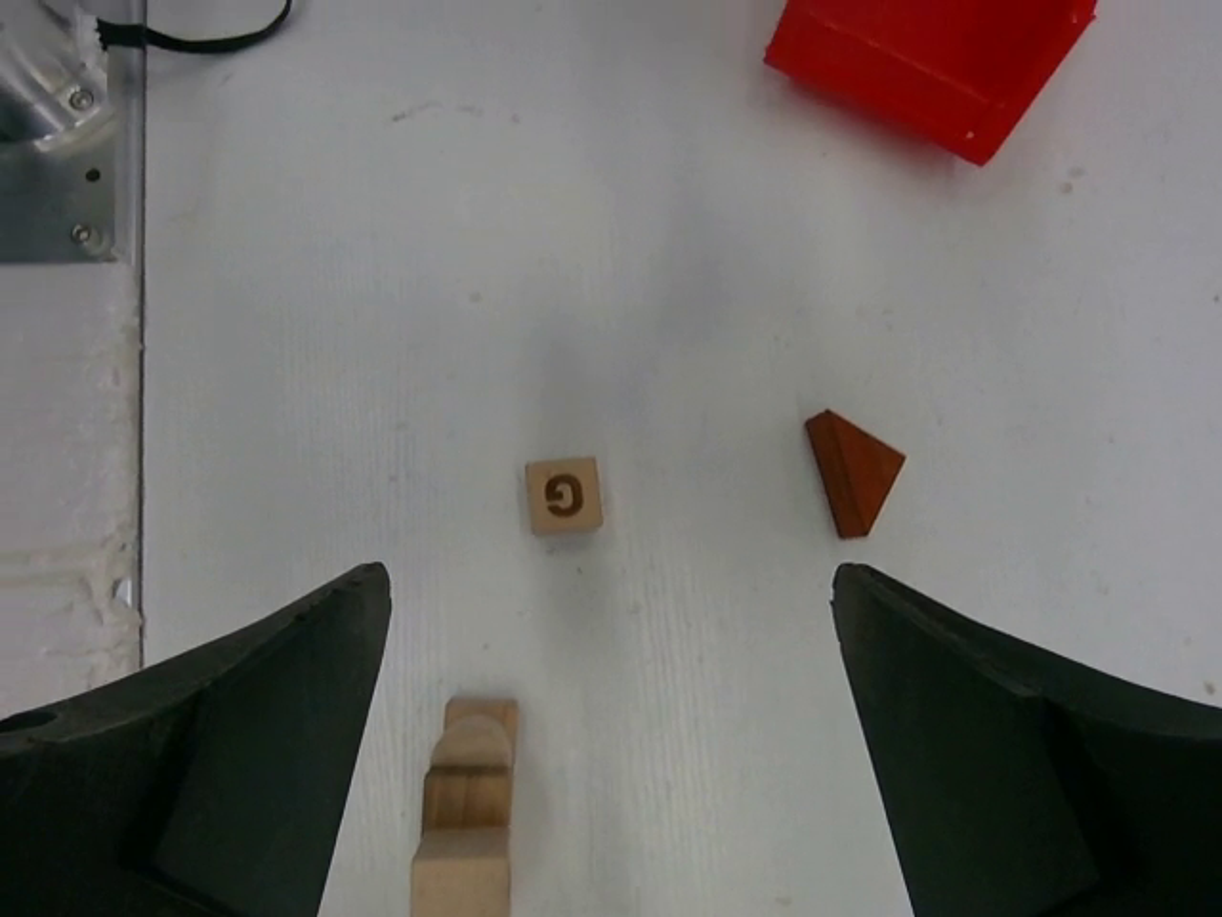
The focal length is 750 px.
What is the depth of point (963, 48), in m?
0.379
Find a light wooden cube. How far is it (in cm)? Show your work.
Position in the image: (562, 488)
Opposite edges: (561, 461), (568, 532)
Apparent size = √((568 − 561)² + (532 − 461)²) = 71 px
Real size ≈ 2.9 cm
Depth = focal length × real size ÷ apparent size = 750 × 2.9 ÷ 71 = 30.6 cm
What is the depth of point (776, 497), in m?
0.351
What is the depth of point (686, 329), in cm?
35.8
